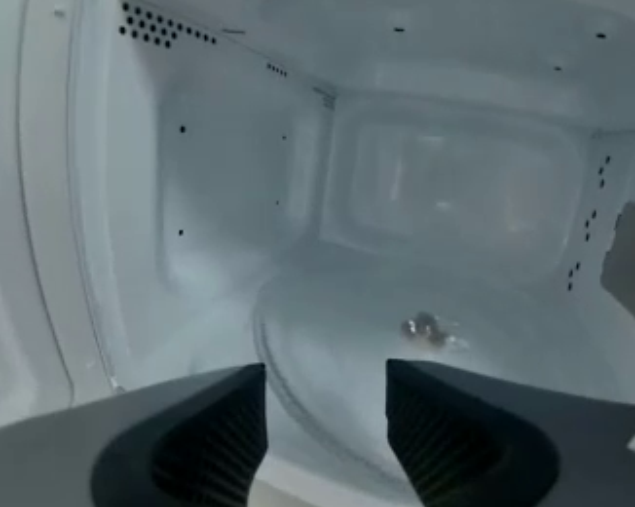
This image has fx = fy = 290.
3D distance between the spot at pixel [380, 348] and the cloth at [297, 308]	not visible
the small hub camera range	8 in
